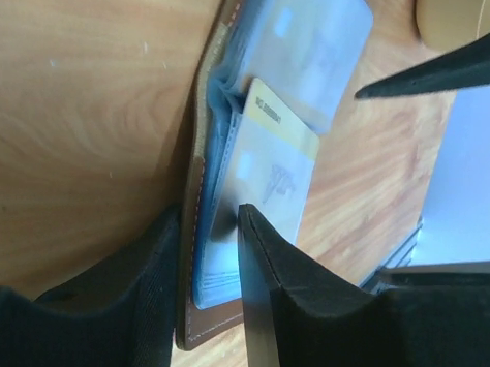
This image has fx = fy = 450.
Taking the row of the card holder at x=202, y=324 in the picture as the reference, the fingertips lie above it.
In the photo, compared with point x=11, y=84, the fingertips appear lower.
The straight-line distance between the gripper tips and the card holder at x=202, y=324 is 0.040 meters.
